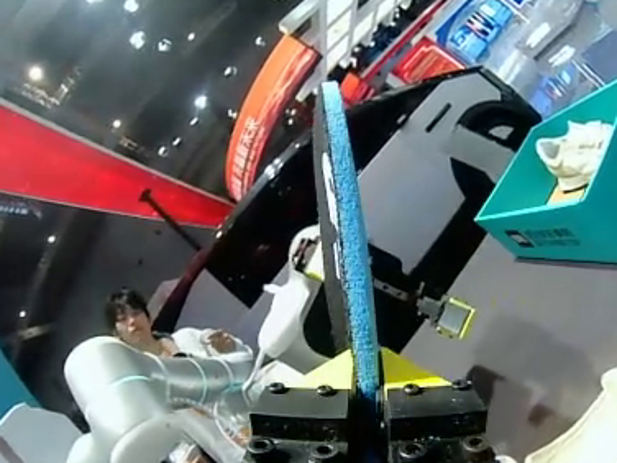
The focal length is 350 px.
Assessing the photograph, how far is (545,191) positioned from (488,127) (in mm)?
2177

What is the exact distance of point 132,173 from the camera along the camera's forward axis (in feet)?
19.730

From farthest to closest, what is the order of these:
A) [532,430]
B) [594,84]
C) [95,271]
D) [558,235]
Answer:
[95,271] → [594,84] → [558,235] → [532,430]

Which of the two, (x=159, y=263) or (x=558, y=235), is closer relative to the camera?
(x=558, y=235)

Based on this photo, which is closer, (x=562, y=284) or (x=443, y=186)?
(x=562, y=284)

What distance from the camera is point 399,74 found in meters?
6.712

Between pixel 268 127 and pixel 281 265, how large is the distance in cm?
451.3

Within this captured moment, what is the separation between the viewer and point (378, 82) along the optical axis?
6835 millimetres

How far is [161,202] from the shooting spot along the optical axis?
6.794 m

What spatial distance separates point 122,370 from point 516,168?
85.9cm

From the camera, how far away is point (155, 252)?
657.3cm

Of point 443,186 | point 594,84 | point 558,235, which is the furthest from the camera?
point 594,84

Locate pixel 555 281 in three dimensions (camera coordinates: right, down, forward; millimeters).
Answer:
(429, 92, 496)

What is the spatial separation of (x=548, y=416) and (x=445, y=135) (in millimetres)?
2681

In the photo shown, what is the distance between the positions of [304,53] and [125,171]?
4236 mm

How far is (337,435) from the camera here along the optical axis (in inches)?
2.98

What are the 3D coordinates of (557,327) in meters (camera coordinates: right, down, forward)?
(0.376, 0.154, 0.421)

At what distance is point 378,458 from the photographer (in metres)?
0.088

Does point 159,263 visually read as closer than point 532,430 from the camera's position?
No

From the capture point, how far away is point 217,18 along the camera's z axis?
5.285 metres

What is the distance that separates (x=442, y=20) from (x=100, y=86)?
6.928 metres

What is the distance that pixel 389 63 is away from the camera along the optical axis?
6849 millimetres

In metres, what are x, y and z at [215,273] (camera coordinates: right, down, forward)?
(-0.791, 0.349, 2.865)
